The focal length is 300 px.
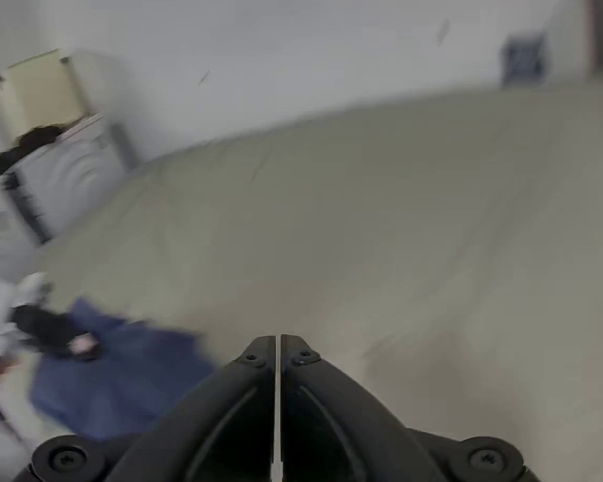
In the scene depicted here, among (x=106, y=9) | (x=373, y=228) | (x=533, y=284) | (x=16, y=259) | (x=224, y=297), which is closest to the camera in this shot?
(x=533, y=284)

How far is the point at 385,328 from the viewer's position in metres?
0.33

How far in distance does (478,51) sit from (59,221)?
5.948ft

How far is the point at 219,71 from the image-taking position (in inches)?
42.46

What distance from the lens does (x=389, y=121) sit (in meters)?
0.87

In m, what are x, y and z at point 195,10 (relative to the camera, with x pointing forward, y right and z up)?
(0.921, -0.419, 0.936)

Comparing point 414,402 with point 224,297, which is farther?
point 224,297

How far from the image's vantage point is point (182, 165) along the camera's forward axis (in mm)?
1088

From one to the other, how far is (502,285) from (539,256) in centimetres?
7.9

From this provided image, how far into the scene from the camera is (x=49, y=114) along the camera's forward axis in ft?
3.55

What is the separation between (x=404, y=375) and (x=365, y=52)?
1038 mm

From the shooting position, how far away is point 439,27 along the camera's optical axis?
790 mm

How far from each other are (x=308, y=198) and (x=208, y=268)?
24.2 centimetres

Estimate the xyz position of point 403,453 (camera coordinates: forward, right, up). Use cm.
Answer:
(5.1, 2.2, -4.5)

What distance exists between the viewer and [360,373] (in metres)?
0.29

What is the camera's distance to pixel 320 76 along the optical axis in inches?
39.92

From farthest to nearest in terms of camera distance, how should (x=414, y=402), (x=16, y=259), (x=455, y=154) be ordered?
(x=16, y=259), (x=455, y=154), (x=414, y=402)

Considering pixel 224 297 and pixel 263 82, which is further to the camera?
pixel 263 82

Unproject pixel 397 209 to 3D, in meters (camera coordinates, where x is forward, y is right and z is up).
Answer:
(0.489, 0.163, 0.051)

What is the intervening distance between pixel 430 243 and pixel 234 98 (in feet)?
3.47

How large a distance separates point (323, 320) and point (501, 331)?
0.21 m

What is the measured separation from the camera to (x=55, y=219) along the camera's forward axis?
100.4 centimetres

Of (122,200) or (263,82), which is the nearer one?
(122,200)
